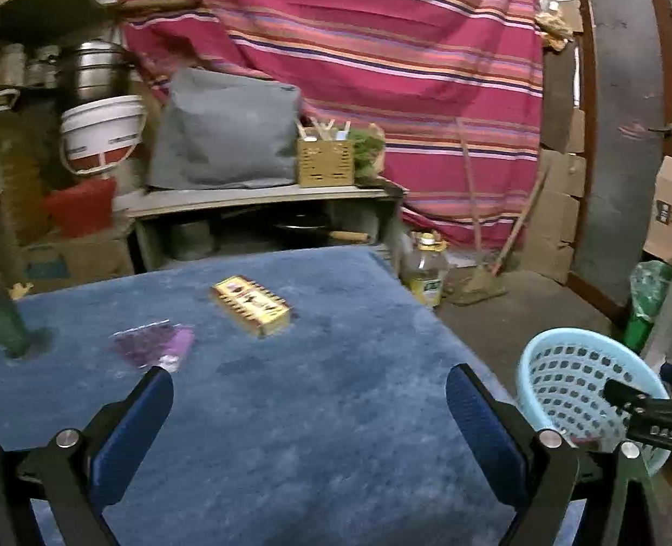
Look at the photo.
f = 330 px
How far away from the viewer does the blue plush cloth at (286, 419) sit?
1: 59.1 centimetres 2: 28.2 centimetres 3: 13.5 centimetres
2
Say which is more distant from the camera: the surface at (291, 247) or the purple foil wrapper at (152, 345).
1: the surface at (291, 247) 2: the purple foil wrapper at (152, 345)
1
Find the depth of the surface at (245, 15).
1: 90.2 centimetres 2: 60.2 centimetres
1
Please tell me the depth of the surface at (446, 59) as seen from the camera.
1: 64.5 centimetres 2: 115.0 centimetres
2
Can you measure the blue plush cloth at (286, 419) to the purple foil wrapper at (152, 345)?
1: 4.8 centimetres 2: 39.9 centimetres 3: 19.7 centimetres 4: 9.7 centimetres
3
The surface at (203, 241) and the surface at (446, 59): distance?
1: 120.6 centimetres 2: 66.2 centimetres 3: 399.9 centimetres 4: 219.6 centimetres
1
